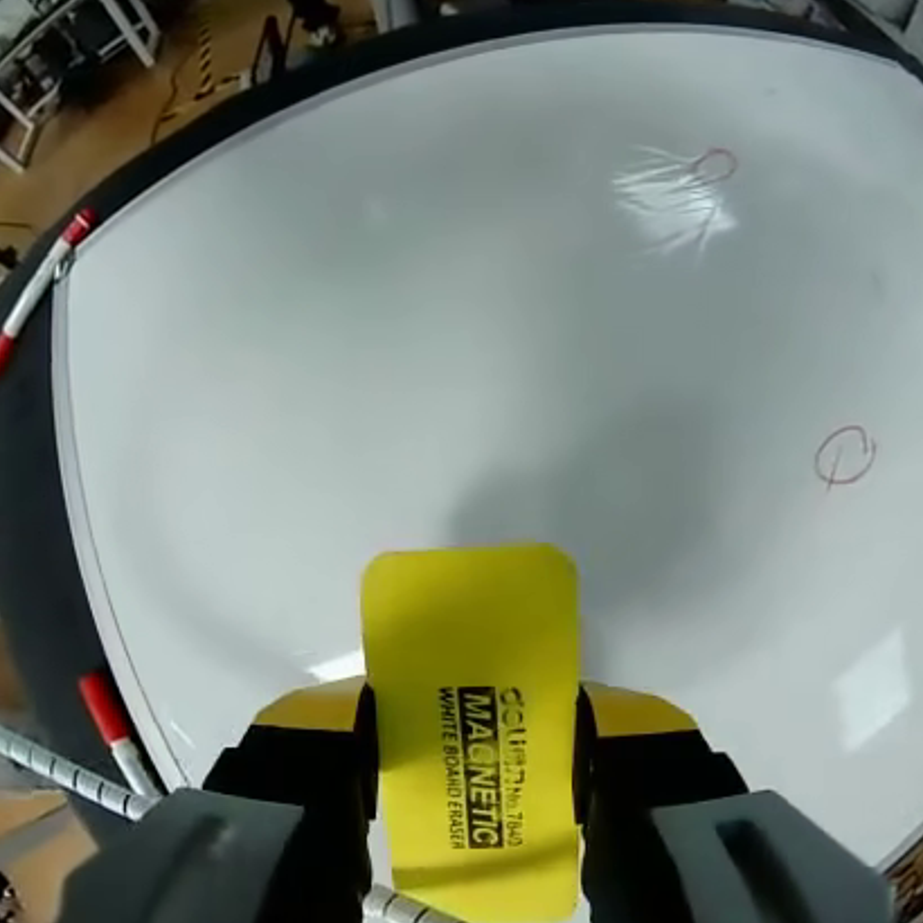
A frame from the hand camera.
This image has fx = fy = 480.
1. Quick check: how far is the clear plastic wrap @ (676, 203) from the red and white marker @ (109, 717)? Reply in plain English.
I'd say 38.3 centimetres.
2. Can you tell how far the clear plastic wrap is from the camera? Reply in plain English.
It's roughly 18.3 centimetres from the lens.
